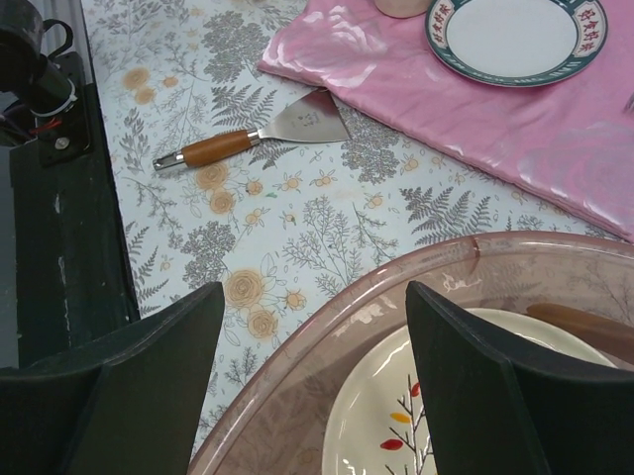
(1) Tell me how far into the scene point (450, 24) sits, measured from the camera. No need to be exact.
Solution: ~48 centimetres
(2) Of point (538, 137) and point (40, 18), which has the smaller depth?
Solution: point (538, 137)
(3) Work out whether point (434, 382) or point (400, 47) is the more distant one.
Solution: point (400, 47)
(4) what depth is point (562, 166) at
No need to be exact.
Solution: ~38 centimetres
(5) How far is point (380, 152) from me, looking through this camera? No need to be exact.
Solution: ~43 centimetres
